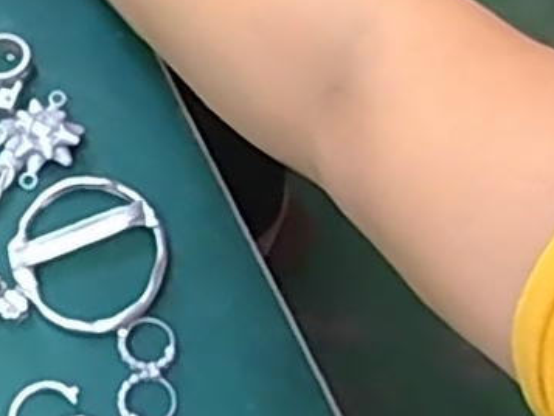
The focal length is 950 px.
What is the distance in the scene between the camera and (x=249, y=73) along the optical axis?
342 millimetres

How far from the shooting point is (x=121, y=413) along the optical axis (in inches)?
13.33

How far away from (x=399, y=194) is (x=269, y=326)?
111 mm

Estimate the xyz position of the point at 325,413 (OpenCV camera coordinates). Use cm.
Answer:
(1.7, 7.4, 35.2)

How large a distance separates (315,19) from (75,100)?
139mm

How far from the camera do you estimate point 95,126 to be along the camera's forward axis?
0.40 m

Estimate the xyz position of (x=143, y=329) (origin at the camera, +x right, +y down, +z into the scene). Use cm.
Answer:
(-5.1, 4.5, 35.6)

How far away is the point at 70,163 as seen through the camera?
0.39 meters

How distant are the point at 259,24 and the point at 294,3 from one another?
1.6cm

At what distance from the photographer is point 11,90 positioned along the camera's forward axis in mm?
397

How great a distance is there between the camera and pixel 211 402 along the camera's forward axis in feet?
1.14

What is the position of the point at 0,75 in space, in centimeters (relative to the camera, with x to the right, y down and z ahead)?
(-12.1, -5.8, 40.1)

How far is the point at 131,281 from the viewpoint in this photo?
36.3 centimetres

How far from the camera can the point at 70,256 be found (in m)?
0.37

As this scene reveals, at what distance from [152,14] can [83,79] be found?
53mm

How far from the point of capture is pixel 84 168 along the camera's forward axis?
0.39m
